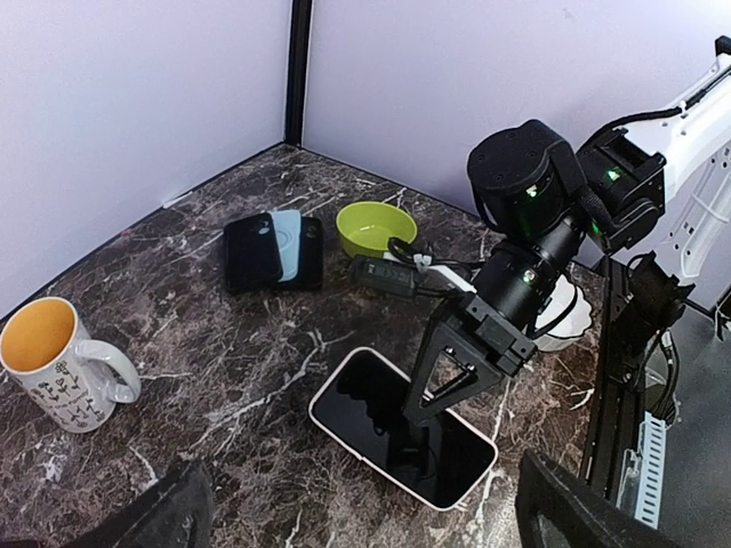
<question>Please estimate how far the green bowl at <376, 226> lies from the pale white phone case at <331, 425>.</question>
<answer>354 millimetres</answer>
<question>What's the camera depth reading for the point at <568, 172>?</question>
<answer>230 millimetres</answer>
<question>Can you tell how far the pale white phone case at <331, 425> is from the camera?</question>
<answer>298 millimetres</answer>
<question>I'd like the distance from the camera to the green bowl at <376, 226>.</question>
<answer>590 millimetres</answer>
